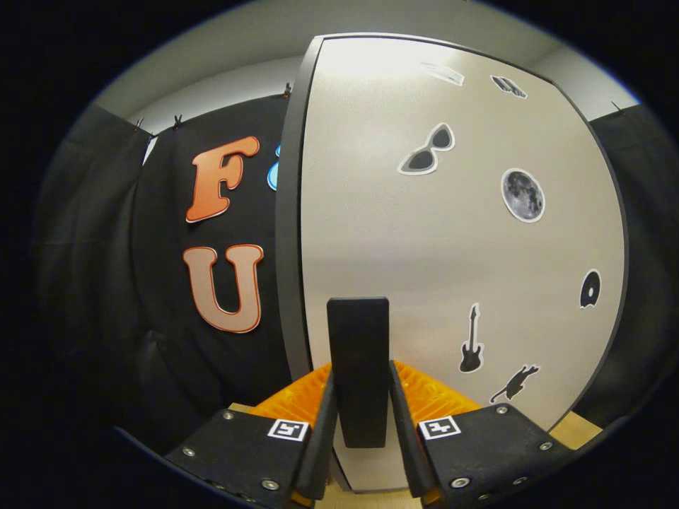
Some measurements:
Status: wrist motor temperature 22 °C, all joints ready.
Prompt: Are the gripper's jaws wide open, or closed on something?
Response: Closed on something

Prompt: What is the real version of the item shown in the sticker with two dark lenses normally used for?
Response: Shading the eyes from the sun

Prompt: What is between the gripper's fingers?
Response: The gripper is holding a black rectangular block.

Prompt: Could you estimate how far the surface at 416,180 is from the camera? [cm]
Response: 14.8

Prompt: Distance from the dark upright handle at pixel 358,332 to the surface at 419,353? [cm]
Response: 7.6

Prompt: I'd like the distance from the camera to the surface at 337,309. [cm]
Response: 11.7

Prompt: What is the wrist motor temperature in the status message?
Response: 22 °C

